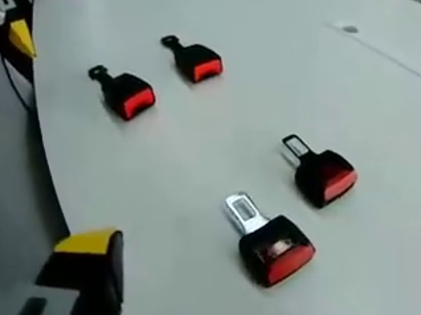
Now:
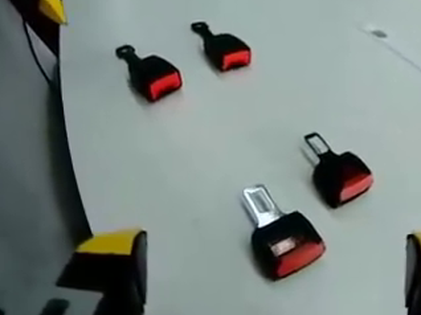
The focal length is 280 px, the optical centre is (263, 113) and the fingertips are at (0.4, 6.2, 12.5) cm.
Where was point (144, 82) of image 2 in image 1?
[118, 101]
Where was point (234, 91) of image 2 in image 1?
[208, 102]
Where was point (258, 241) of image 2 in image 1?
[246, 249]
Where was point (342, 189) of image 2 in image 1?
[325, 189]
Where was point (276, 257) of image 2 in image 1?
[265, 263]
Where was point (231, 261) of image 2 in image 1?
[219, 270]
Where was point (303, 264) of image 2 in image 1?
[294, 268]
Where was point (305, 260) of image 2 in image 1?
[295, 264]
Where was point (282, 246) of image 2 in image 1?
[270, 251]
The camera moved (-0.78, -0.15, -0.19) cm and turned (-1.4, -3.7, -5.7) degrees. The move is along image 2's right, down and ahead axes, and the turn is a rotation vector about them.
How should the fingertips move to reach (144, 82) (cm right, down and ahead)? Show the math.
In image 1: (118, 101)
Lens distortion: too large to triangulate
Estimated depth ≈ 31.1 cm
Right of the camera ≈ -14.1 cm
Down from the camera ≈ -3.7 cm
From the fingertips = (right, down, depth) − fingertips = (-14.1, -3.7, 31.1) − (0.4, 6.2, 12.5) = (-14.5, -9.9, 18.6) cm
Between the fingers? no
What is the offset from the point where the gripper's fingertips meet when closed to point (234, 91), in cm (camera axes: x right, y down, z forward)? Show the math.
In image 1: (208, 102)
Lens distortion: small
Corrected for the turn = (208, 102) rotated by (1.4, 3.7, 5.7) degrees = (228, 91)
Parallax in x = 228 − 234 = -6 px, too small to triangulate
Estimated depth ≈ 35.6 cm
Right of the camera = (x − centre x) × depth / focal length = (234 − 263) × 35.6 / 280 = -3.7 cm
Down from the camera = (y − centre y) × depth / focal length = (91 − 113) × 35.6 / 280 = -2.8 cm
From the fingertips = (right, down, depth) − fingertips = (-3.7, -2.8, 35.6) − (0.4, 6.2, 12.5) = (-4.1, -9.0, 23.1) cm
Between the fingers? no
